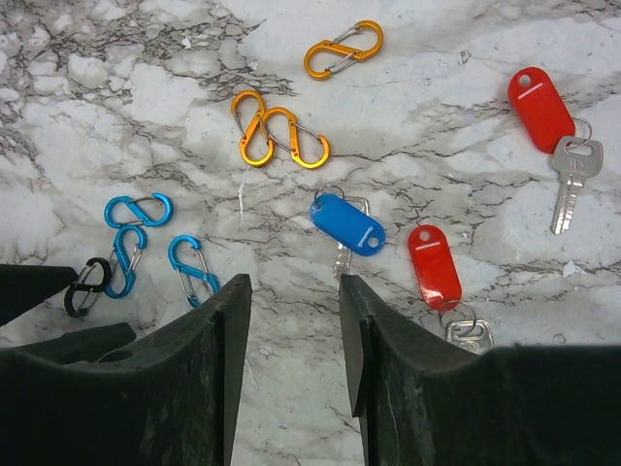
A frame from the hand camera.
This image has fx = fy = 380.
how far from the red-tagged key at pixel (x=536, y=99) are the gripper tips right now
Measure in mm. Return JSON. -> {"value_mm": 164}
how far forward along the approach axis is the blue-tagged key at pixel (x=335, y=216) relative to the finger tips
Measure in mm. Return JSON. -> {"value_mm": 71}
how far forward along the approach axis is the silver key at pixel (x=576, y=167) relative to the finger tips
Measure in mm. Return JSON. -> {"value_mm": 74}
Which way is the blue-tagged key at pixel (x=335, y=216) from the fingertips, left or right, and how far, in mm? Return JSON. Positive means right. -> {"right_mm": 21}
